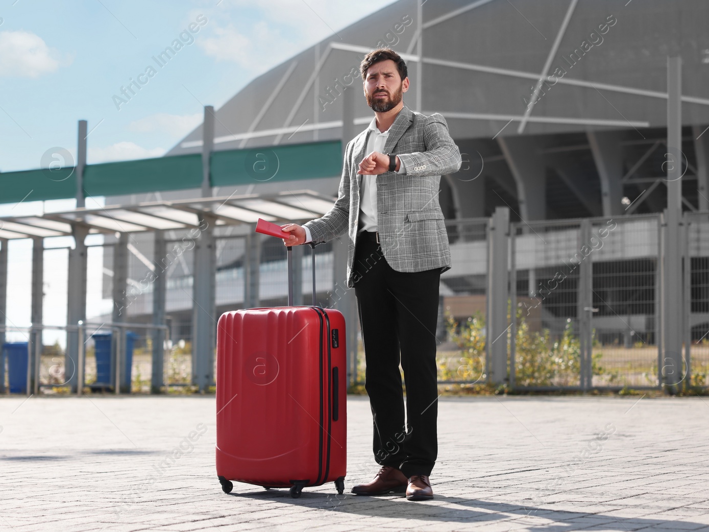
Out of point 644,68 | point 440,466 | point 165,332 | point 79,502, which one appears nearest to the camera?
point 79,502

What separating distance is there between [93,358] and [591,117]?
12642mm

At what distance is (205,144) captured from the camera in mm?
14910

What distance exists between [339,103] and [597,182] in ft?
39.6

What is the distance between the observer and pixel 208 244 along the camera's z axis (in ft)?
49.0

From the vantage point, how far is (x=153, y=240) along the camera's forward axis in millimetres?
15522

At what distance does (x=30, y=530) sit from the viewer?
2927 mm

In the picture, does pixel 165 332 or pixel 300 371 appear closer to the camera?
pixel 300 371

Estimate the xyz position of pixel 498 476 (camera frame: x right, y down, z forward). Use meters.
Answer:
(0.69, 1.00, 4.24)

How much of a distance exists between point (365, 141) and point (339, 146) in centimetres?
987

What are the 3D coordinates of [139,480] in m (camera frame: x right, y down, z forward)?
(-1.03, 1.03, 4.28)

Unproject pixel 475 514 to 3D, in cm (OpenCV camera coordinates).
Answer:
(43, 87, 312)

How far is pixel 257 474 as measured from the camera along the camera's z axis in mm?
3676

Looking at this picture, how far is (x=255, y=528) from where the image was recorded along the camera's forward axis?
2.90 meters

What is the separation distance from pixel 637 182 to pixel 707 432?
22.0m

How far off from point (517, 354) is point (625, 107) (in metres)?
10.1

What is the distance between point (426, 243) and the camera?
148 inches

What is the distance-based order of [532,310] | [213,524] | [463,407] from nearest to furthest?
[213,524]
[463,407]
[532,310]

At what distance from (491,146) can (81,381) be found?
1434 centimetres

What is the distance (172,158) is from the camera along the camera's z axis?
1516 centimetres

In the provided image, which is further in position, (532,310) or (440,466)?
(532,310)

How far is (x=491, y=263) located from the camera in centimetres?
1300

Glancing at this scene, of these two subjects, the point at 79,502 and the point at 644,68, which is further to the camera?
the point at 644,68
